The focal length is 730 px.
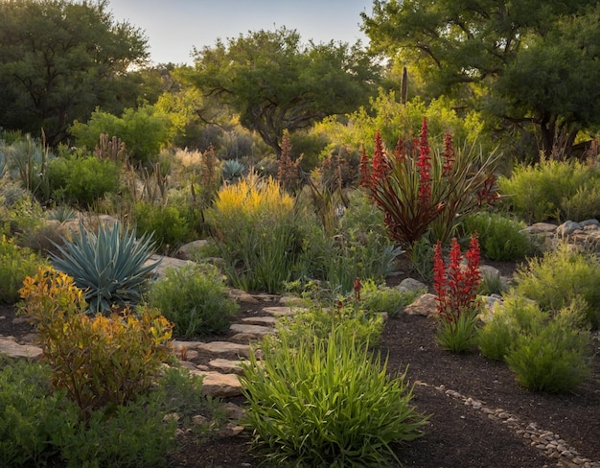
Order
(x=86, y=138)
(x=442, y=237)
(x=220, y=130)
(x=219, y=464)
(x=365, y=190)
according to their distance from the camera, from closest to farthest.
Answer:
1. (x=219, y=464)
2. (x=442, y=237)
3. (x=365, y=190)
4. (x=86, y=138)
5. (x=220, y=130)

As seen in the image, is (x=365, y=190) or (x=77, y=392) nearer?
(x=77, y=392)

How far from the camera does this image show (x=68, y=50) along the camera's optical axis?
88.8 feet

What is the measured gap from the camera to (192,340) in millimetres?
5645

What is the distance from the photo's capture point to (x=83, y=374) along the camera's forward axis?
12.1 feet

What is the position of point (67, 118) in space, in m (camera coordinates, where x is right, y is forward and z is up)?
(-8.30, 26.06, 4.12)

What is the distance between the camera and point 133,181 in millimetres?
10266

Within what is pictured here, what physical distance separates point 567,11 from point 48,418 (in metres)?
22.7

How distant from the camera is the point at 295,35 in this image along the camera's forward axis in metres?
29.4

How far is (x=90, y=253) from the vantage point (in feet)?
21.7

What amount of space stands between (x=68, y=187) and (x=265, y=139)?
15954mm

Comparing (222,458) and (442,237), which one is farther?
(442,237)

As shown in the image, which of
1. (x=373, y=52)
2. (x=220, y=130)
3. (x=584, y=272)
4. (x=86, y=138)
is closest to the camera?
(x=584, y=272)

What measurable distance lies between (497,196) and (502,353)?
3.89 meters

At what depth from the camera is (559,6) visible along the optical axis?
22391mm

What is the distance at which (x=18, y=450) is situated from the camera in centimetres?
328

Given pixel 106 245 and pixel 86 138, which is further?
pixel 86 138

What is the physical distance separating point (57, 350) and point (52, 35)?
25384mm

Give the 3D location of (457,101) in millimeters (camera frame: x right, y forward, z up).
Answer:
(5216, 24141, 4391)

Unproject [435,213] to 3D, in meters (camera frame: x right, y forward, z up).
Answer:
(1.52, 8.20, 0.23)

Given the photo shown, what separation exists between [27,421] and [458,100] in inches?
886

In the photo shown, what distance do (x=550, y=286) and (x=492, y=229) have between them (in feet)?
8.78

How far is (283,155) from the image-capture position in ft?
32.2
